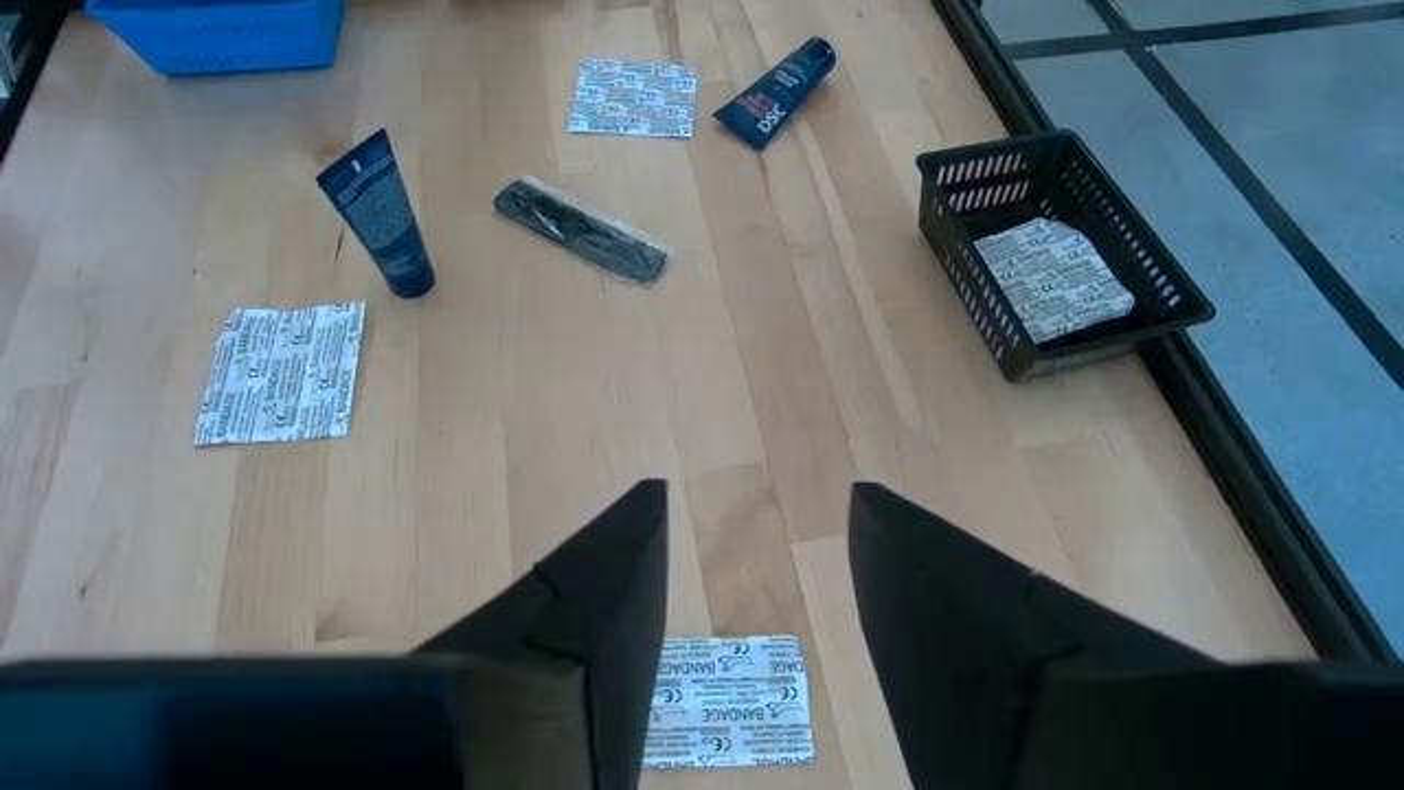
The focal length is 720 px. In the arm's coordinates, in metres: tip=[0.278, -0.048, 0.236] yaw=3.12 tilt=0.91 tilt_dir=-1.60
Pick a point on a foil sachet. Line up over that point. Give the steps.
Foil sachet: pixel (731, 701)
Spot straight below the gripper: (714, 721)
Error right in the image ≈ 0.008 m
Error up in the image ≈ 0.009 m
Image right, in the arm's axes = (cos(yaw), sin(yaw)) = (cos(3.12), sin(3.12)) = (-1.000, 0.022)
Image up, in the arm's axes = (-sin(yaw), cos(yaw)) = (-0.022, -1.000)
Move = error right × image right + error up × image up = 0.008 × (-1.000, 0.022) + 0.009 × (-0.022, -1.000) = (-0.008, -0.009) m
New position = tip + move = (0.278, -0.048) + (-0.008, -0.009) = (0.270, -0.057) m
Distance to move = √((-0.008)² + (-0.009)²) = 0.012 m
Lined up before moving (within 0.02 m)? 0.012 < 0.02, so yes
